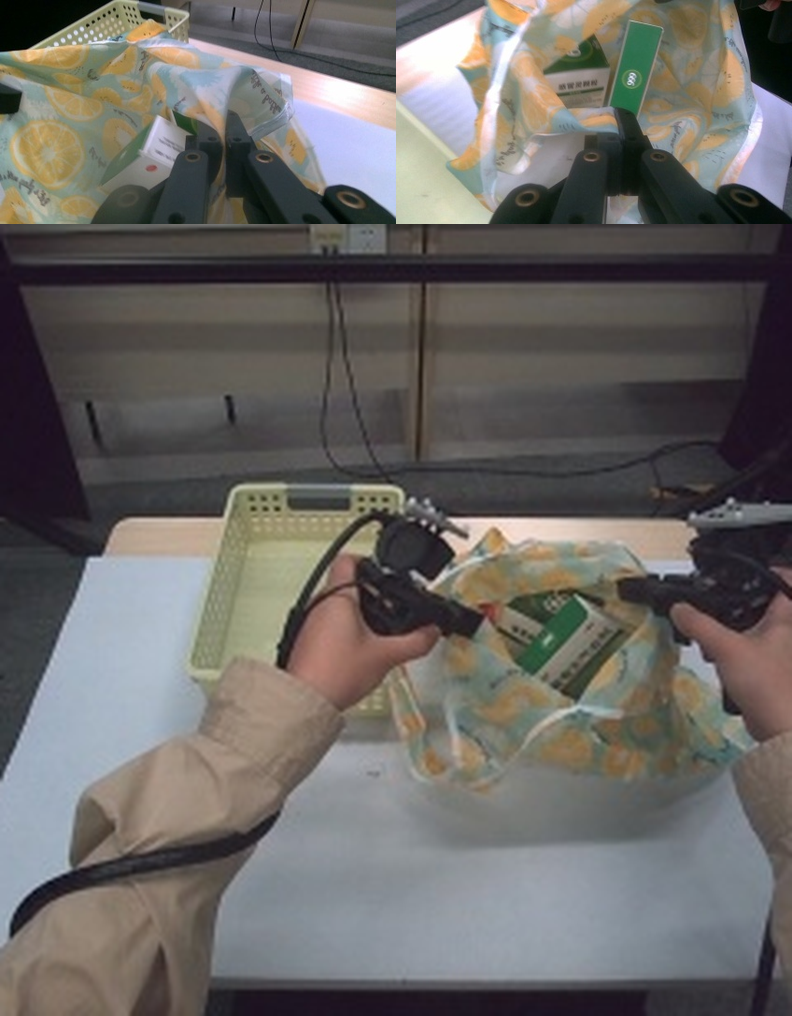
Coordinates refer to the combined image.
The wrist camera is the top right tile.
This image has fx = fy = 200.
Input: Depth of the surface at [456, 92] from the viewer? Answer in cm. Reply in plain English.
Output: 28.4 cm from the camera.
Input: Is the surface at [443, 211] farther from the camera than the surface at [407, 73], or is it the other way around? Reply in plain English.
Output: The more distant is the surface at [407, 73].
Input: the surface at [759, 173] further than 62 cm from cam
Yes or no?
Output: no
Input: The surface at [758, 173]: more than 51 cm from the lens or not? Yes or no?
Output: no
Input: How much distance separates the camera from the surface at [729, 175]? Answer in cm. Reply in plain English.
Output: That's 13.7 cm.
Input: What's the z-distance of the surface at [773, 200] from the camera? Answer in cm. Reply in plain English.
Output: Looks like 29.0 cm.
